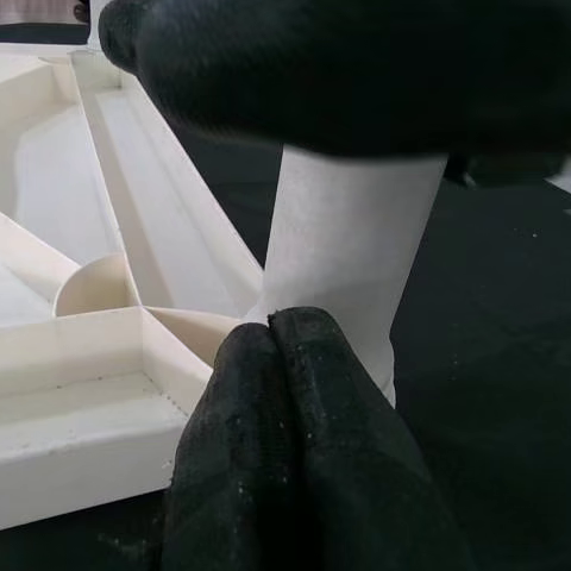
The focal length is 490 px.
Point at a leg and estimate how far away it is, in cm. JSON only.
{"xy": [345, 261], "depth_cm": 10.3}
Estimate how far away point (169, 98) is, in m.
0.07
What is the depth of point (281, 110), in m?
0.06
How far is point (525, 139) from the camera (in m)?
0.07
